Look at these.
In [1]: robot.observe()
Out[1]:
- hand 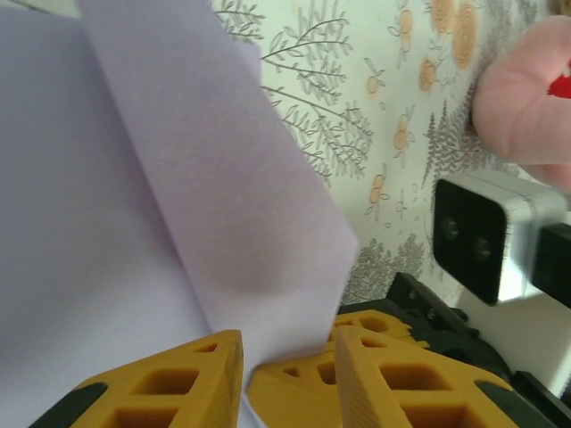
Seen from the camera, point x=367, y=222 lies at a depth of 196 mm.
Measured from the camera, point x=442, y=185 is 141 mm away.
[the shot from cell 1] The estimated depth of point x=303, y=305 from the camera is 115 mm.
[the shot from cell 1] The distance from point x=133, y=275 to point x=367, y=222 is 129 mm.
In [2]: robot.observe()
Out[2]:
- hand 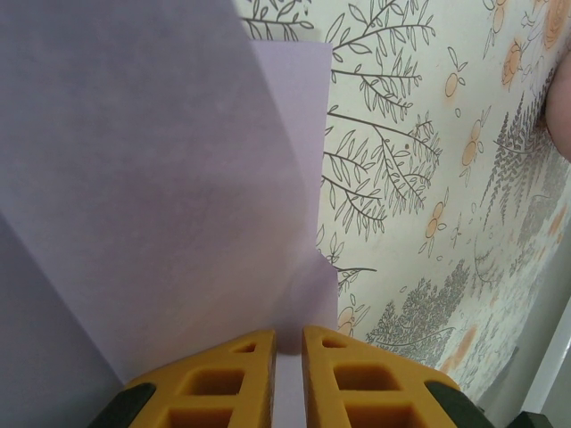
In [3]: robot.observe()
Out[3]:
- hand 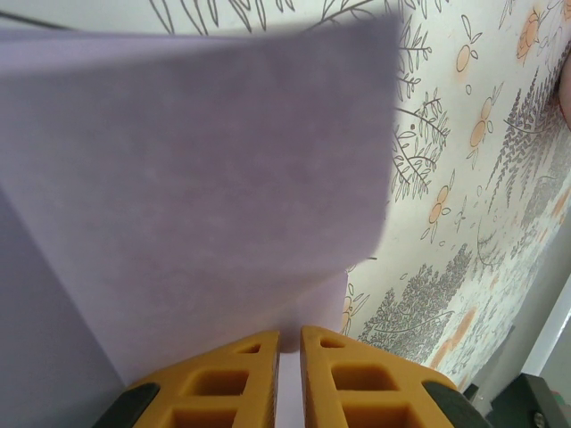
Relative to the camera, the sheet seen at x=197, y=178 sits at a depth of 62 mm.
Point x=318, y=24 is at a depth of 65 mm.
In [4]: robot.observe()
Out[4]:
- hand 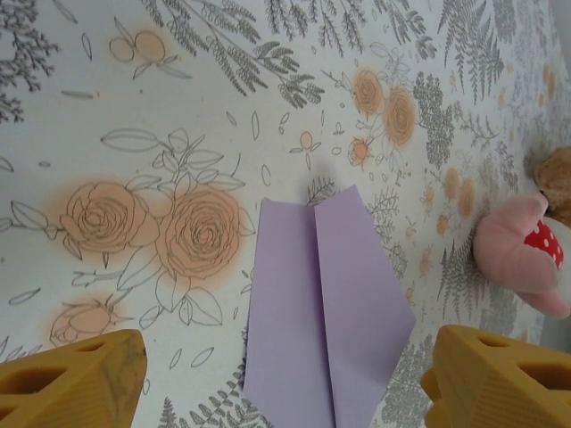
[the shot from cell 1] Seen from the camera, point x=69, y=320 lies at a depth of 98 mm.
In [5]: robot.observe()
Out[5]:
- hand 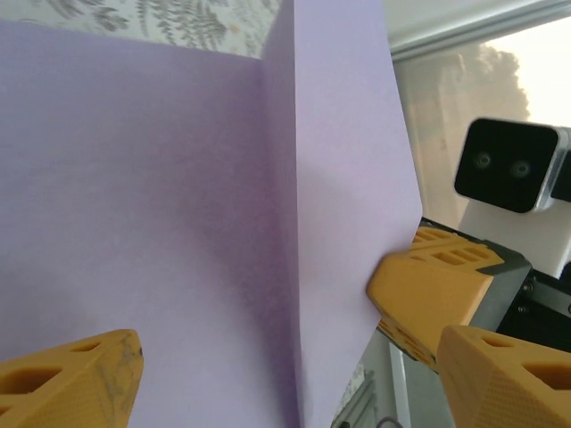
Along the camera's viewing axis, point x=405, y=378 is 793 mm out.
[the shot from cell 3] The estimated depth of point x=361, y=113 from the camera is 86 mm.
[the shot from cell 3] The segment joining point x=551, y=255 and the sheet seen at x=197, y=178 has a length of 697 mm.
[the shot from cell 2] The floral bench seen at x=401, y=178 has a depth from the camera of 117 mm.
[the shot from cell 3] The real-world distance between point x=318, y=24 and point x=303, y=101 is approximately 14 mm.
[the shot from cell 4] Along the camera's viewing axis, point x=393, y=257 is 266 mm out.
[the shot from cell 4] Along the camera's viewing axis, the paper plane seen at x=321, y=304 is 215 mm out.
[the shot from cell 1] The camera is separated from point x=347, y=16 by 150 mm.
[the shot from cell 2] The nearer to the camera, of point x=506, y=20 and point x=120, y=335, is point x=120, y=335.
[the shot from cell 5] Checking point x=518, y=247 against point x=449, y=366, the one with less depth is point x=449, y=366.
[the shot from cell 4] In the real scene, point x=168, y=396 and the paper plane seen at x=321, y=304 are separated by 100 mm, point to point.
